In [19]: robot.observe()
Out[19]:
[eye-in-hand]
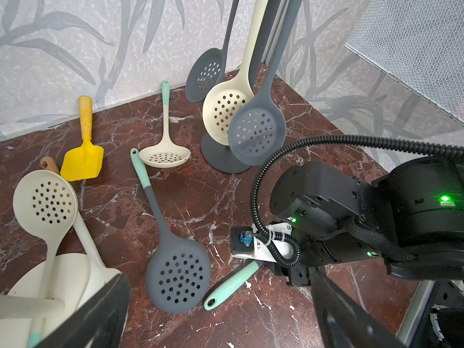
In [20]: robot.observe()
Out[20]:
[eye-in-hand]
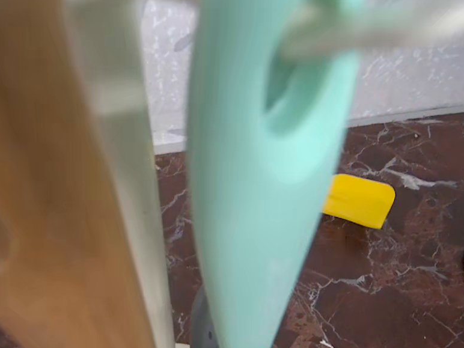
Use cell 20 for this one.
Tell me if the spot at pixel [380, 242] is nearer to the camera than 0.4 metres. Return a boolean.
false
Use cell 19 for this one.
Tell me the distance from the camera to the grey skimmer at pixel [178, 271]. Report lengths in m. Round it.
0.29
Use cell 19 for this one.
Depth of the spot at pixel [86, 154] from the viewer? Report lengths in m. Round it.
0.38
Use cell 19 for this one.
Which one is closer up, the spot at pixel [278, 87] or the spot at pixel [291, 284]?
spot at pixel [291, 284]
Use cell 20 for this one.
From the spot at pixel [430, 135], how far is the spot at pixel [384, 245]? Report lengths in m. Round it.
0.20
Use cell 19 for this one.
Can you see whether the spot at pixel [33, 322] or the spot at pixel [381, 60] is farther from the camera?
spot at pixel [381, 60]
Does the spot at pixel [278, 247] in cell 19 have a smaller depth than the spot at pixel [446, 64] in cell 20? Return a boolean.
true
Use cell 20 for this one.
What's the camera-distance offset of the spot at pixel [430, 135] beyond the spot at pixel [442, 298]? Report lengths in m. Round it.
0.16
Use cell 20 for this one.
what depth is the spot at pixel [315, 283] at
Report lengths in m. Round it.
0.47
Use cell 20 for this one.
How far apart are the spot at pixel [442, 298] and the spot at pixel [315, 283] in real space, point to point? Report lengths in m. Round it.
0.13
